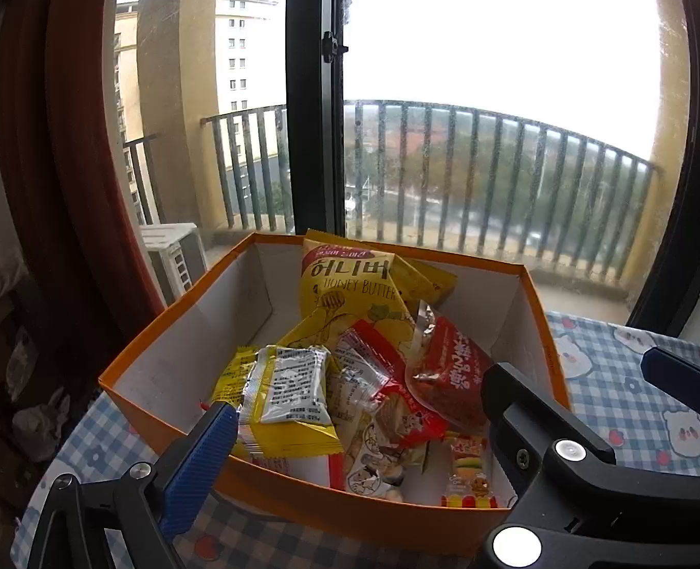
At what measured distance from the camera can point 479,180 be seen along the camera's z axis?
54.6cm

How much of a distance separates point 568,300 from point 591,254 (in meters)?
0.124

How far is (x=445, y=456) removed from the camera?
0.209 m

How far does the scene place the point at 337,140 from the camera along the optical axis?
55.8 centimetres

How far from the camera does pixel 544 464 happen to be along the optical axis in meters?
0.048

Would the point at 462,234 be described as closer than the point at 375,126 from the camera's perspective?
No

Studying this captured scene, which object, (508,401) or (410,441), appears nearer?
(508,401)

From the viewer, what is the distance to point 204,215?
225.7 centimetres

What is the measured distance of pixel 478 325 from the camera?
12.63 inches

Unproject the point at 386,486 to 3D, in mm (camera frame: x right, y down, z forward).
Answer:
(22, 126, 168)

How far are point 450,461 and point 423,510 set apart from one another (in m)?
0.116

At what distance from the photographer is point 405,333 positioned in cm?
23.8

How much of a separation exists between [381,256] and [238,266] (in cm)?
15.4

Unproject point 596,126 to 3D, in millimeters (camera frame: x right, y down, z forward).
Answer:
(447, -311, 400)

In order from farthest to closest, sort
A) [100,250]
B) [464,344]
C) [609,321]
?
[609,321], [100,250], [464,344]

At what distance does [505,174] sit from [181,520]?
0.636 metres

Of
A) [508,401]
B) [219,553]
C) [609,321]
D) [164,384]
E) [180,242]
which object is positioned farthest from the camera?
[180,242]

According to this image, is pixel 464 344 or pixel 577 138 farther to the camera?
pixel 577 138

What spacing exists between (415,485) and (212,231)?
8.152ft

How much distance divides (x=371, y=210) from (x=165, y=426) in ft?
1.884

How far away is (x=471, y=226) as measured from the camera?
601 millimetres

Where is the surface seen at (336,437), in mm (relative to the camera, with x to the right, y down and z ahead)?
(-8, 77, 148)

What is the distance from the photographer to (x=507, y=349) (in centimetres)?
28.1
